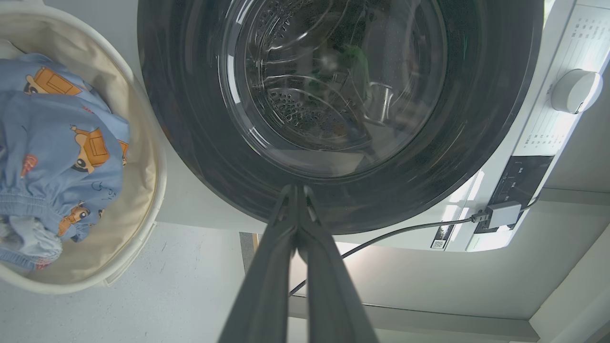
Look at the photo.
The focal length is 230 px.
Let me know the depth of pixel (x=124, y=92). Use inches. 9 in
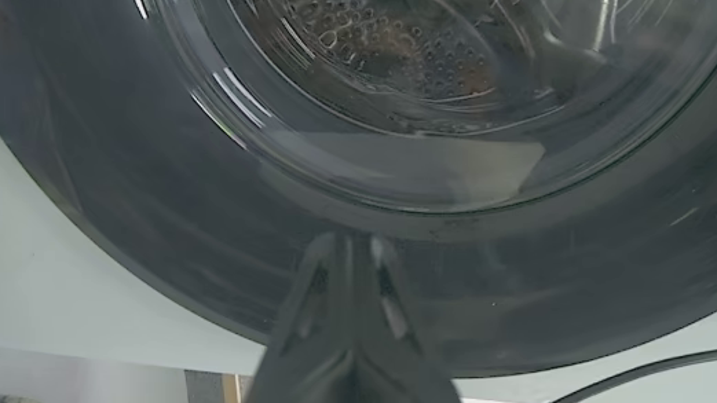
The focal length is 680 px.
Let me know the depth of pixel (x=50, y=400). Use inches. 26 in
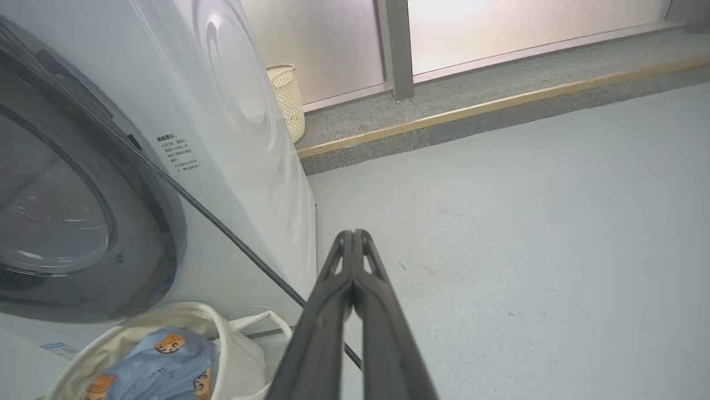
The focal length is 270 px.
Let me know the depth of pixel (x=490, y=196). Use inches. 26 in
